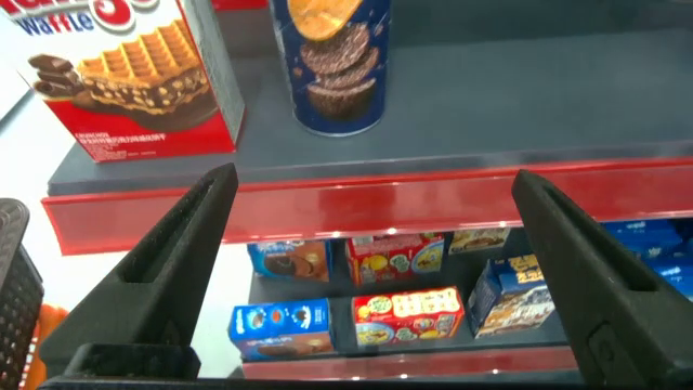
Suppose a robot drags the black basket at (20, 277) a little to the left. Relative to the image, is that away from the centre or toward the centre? away from the centre
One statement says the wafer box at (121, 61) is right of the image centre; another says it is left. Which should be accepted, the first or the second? the second
